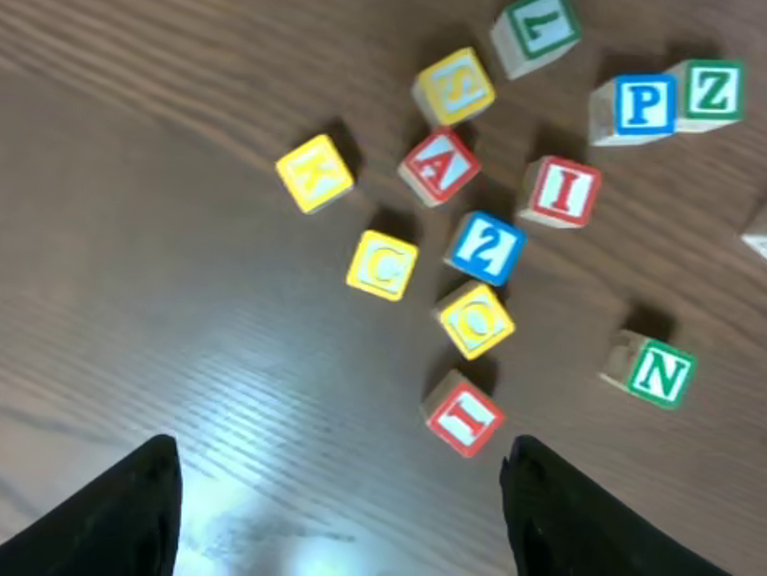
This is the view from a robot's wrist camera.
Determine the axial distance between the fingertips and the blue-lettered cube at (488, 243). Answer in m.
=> 0.184 m
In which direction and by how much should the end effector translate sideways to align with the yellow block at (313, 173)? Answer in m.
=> Left by 0.012 m
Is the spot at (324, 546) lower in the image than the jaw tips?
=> Yes
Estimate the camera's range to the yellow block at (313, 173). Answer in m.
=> 0.275 m
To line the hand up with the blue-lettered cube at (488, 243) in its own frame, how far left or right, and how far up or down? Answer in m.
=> Right by 0.077 m; down by 0.034 m
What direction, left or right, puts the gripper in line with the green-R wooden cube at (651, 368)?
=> Right
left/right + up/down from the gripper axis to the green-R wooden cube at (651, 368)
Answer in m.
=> Right by 0.162 m; down by 0.093 m
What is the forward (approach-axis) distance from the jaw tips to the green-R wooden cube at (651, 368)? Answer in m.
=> 0.158 m
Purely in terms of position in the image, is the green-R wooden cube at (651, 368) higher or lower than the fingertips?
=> Higher
